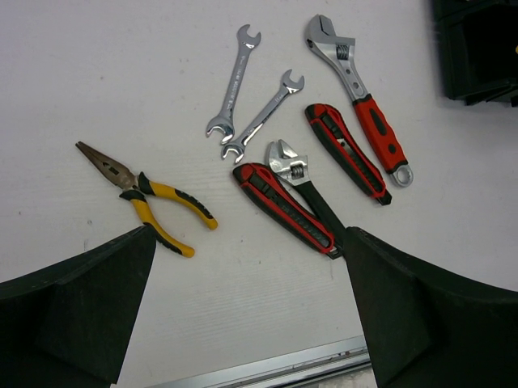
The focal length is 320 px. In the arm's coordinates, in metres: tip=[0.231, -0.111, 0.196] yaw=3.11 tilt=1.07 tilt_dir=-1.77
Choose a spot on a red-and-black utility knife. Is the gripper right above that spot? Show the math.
Red-and-black utility knife: at (326, 121)
Spot straight below the gripper: (202, 242)
Offset right in the picture ≈ 0.143 m
Offset up in the picture ≈ 0.146 m
Picture right, in the arm's axes = (cos(yaw), sin(yaw)) = (cos(3.11), sin(3.11)) = (-1.000, 0.032)
Picture up, in the arm's axes = (-sin(yaw), cos(yaw)) = (-0.032, -1.000)
Move = offset right · picture right + offset up · picture up = 0.143 · (-1.000, 0.032) + 0.146 · (-0.032, -1.000) = (-0.148, -0.141) m
New position = tip + move = (0.231, -0.111) + (-0.148, -0.141) = (0.083, -0.252) m
Distance to move = √((-0.148)² + (-0.141)²) = 0.204 m
Lined up (within 0.02 m)? 0.204 ≥ 0.02, so no
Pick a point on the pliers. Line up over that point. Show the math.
Pliers: at (135, 186)
Spot straight below the gripper: (202, 242)
Offset right in the picture ≈ -0.070 m
Offset up in the picture ≈ 0.056 m
Picture right, in the arm's axes = (cos(yaw), sin(yaw)) = (cos(3.11), sin(3.11)) = (-1.000, 0.032)
Picture up, in the arm's axes = (-sin(yaw), cos(yaw)) = (-0.032, -1.000)
Move = offset right · picture right + offset up · picture up = -0.070 · (-1.000, 0.032) + 0.056 · (-0.032, -1.000) = (0.068, -0.058) m
New position = tip + move = (0.231, -0.111) + (0.068, -0.058) = (0.299, -0.169) m
Distance to move = √(0.068² + (-0.058)²) = 0.089 m
Already lined up (within 0.02 m)? 0.089 ≥ 0.02, so no
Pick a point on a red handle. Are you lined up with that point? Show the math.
Red handle: at (378, 131)
Spot straight below the gripper: (202, 242)
Offset right in the picture ≈ 0.221 m
Offset up in the picture ≈ 0.142 m
Picture right, in the arm's axes = (cos(yaw), sin(yaw)) = (cos(3.11), sin(3.11)) = (-1.000, 0.032)
Picture up, in the arm's axes = (-sin(yaw), cos(yaw)) = (-0.032, -1.000)
Move = offset right · picture right + offset up · picture up = 0.221 · (-1.000, 0.032) + 0.142 · (-0.032, -1.000) = (-0.226, -0.135) m
New position = tip + move = (0.231, -0.111) + (-0.226, -0.135) = (0.005, -0.246) m
Distance to move = √((-0.226)² + (-0.135)²) = 0.263 m
Lined up (within 0.02 m)? 0.263 ≥ 0.02, so no
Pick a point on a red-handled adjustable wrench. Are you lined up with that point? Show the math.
Red-handled adjustable wrench: at (335, 48)
Spot straight below the gripper: (202, 242)
Offset right in the picture ≈ 0.162 m
Offset up in the picture ≈ 0.248 m
Picture right, in the arm's axes = (cos(yaw), sin(yaw)) = (cos(3.11), sin(3.11)) = (-1.000, 0.032)
Picture up, in the arm's axes = (-sin(yaw), cos(yaw)) = (-0.032, -1.000)
Move = offset right · picture right + offset up · picture up = 0.162 · (-1.000, 0.032) + 0.248 · (-0.032, -1.000) = (-0.170, -0.243) m
New position = tip + move = (0.231, -0.111) + (-0.170, -0.243) = (0.061, -0.354) m
Distance to move = √((-0.170)² + (-0.243)²) = 0.297 m
Lined up (within 0.02 m)? 0.297 ≥ 0.02, so no
